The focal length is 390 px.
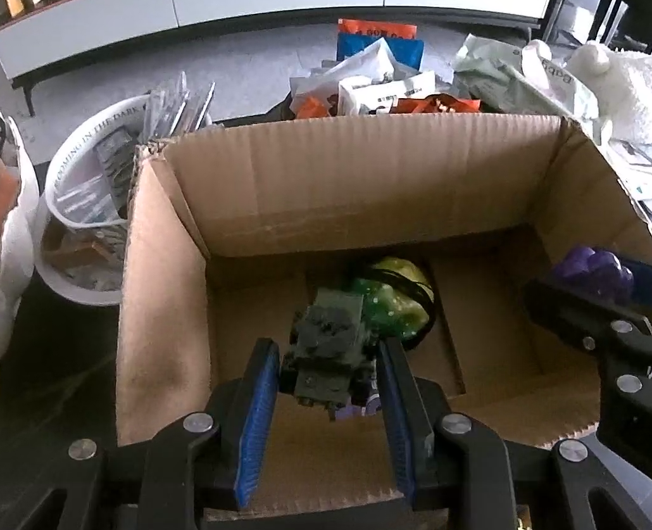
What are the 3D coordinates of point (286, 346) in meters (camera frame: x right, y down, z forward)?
(-0.026, 0.055, 0.257)

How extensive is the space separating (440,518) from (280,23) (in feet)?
4.15

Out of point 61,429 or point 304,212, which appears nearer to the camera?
point 304,212

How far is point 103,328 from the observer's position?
0.27 meters

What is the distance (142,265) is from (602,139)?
0.43m

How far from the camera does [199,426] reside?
0.257 feet

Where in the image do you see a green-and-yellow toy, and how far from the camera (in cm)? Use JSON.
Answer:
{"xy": [392, 294], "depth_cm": 22.0}

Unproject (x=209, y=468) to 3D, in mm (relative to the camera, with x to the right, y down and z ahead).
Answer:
(-24, 42, 71)

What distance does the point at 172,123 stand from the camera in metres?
0.28

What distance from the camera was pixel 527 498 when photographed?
0.214ft

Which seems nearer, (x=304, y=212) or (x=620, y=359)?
(x=620, y=359)

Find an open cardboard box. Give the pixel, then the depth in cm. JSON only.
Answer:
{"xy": [357, 176], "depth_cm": 18.3}

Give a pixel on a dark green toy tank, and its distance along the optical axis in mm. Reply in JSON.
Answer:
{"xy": [329, 354], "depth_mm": 104}

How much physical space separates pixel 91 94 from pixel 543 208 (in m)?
1.43

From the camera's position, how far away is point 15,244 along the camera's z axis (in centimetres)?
17.7

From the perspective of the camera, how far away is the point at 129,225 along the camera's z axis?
0.14m

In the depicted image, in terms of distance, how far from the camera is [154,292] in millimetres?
144

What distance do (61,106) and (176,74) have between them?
46.2cm

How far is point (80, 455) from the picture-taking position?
0.06m

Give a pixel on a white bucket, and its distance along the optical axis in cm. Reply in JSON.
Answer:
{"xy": [92, 195], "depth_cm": 26.2}

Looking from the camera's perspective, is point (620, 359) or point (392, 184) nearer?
point (620, 359)
